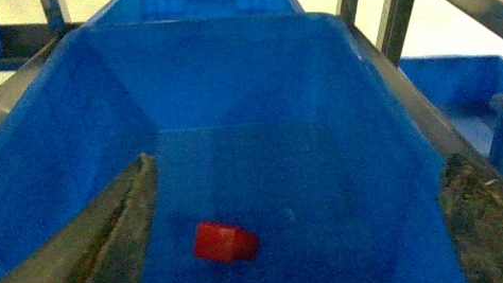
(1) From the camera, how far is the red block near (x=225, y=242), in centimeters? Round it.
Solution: 39 centimeters.
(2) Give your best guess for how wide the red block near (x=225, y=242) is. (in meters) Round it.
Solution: 0.04 meters.
